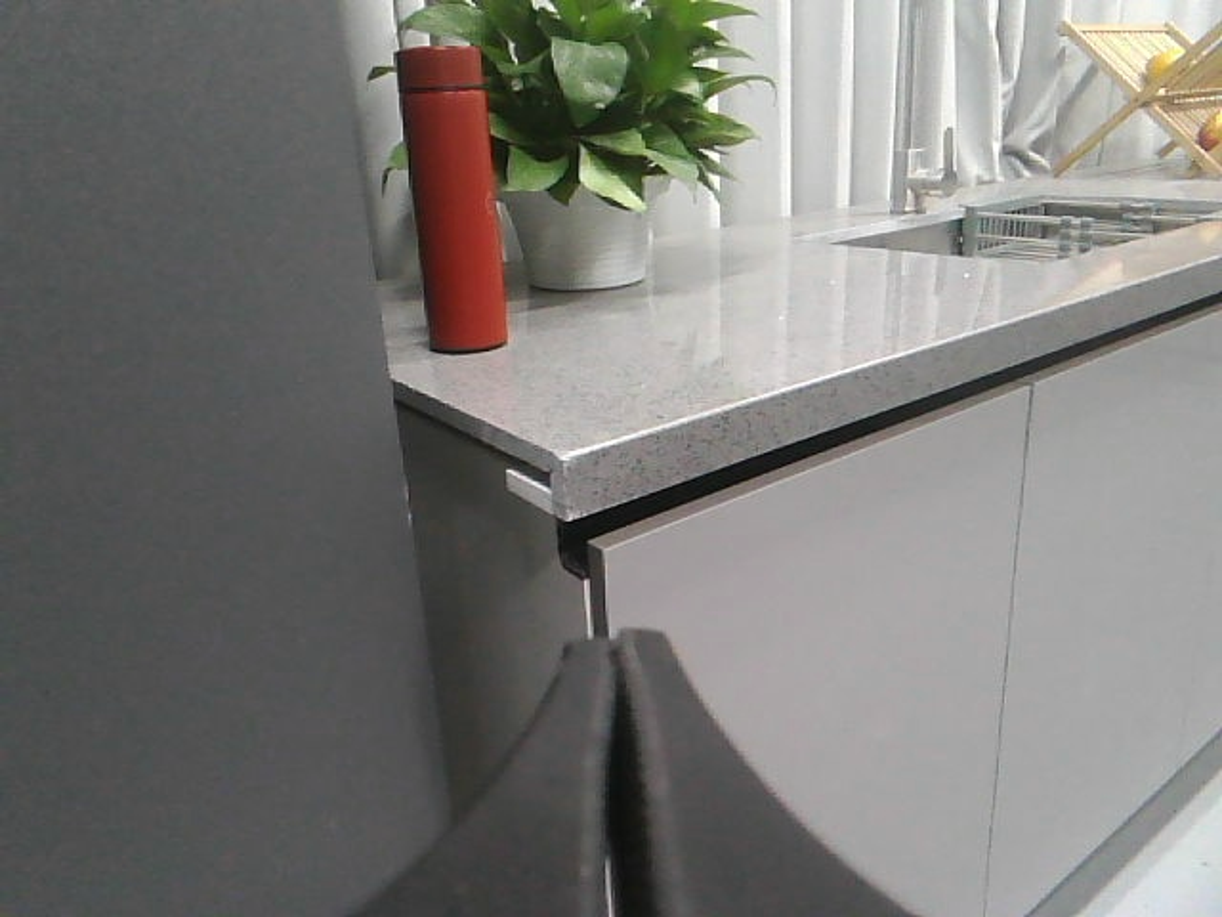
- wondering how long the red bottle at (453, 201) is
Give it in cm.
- ~24.6cm
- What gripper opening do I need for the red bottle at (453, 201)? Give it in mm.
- ~68mm
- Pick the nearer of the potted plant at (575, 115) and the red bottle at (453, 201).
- the red bottle
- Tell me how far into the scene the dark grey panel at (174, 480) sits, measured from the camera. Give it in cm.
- ~47.2cm
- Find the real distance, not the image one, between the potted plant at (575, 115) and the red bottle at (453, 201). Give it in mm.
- ~212mm
